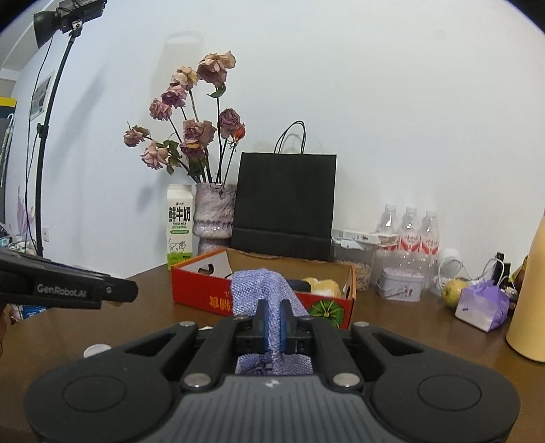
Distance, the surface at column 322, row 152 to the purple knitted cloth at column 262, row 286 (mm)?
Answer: 594 mm
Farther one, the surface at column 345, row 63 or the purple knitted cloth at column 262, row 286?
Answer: the surface at column 345, row 63
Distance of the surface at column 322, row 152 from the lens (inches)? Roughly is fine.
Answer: 26 in
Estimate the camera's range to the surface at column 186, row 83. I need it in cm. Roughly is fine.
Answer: 52 cm
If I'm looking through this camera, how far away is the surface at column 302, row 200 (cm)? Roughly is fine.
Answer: 59 cm
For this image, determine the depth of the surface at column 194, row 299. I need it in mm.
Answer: 434 mm
